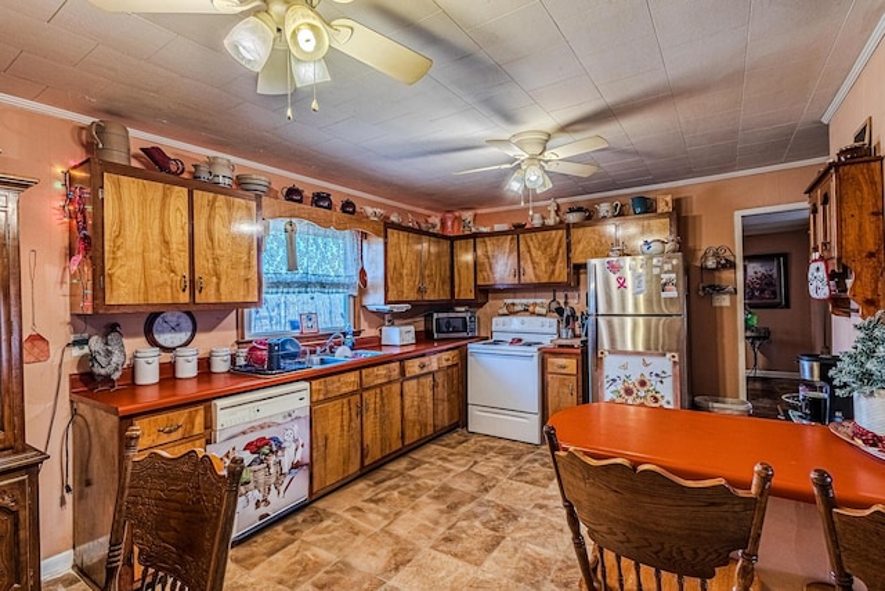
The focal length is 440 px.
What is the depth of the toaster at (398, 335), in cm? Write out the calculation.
Edge pixels: (380, 336), (415, 334)
Actual size ≈ 34.7 cm
Size in pixels = √((415 - 380)² + (336 - 334)²) = 35 px
Depth = focal length × actual size / size in pixels = 440 × 34.7 / 35 = 436.2 cm
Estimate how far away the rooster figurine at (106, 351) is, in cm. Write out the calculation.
Edge pixels: (105, 326), (114, 388)
Actual size ≈ 34.0 cm
Size in pixels = √((114 - 105)² + (388 - 326)²) = 63 px
Depth = focal length × actual size / size in pixels = 440 × 34.0 / 63 = 237.5 cm
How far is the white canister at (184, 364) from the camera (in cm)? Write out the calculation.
Edge pixels: (185, 346), (185, 378)
Actual size ≈ 19.8 cm
Size in pixels = 378 - 346 = 32 px
Depth = focal length × actual size / size in pixels = 440 × 19.8 / 32 = 272.2 cm
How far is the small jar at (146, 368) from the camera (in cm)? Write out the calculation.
Edge pixels: (146, 348), (146, 385)
Actual size ≈ 21.6 cm
Size in pixels = 385 - 348 = 37 px
Depth = focal length × actual size / size in pixels = 440 × 21.6 / 37 = 256.9 cm
